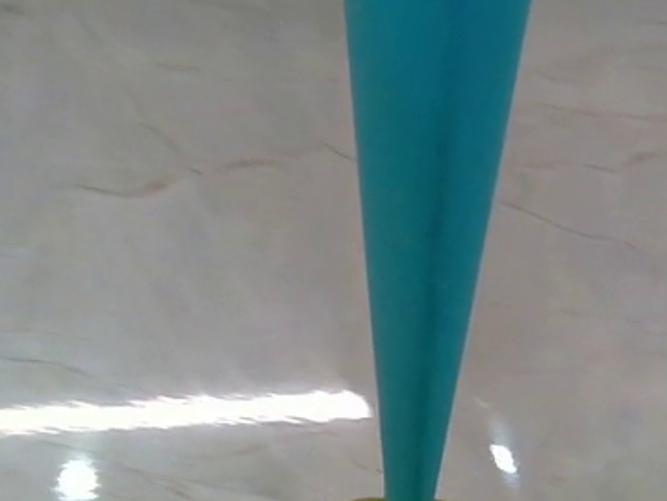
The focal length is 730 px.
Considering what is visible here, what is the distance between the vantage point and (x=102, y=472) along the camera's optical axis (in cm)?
21.7

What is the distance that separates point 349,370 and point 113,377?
0.07 meters

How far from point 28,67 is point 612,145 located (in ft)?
0.53

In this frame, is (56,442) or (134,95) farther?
(56,442)

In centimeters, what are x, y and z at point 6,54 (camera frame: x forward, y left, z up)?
(18.8, 8.1, 4.9)

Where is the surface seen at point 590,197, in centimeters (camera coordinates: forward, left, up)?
(21.4, -7.7, 1.6)

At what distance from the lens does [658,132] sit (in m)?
0.21

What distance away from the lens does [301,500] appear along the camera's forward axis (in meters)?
0.23

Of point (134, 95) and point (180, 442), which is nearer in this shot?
point (134, 95)

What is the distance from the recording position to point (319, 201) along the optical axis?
0.20 metres

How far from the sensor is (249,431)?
0.720 feet

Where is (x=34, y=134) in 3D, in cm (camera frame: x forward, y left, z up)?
(19.3, 7.6, 3.0)

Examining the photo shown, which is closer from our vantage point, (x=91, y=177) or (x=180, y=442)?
(x=91, y=177)

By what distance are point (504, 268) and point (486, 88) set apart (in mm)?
54

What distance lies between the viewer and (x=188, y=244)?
0.669ft

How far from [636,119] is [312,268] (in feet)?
0.34

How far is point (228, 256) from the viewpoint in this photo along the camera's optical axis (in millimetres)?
206

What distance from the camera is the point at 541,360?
0.23 m

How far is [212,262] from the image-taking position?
0.21 m

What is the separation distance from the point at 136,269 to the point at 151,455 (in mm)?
57

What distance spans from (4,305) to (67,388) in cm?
2.9
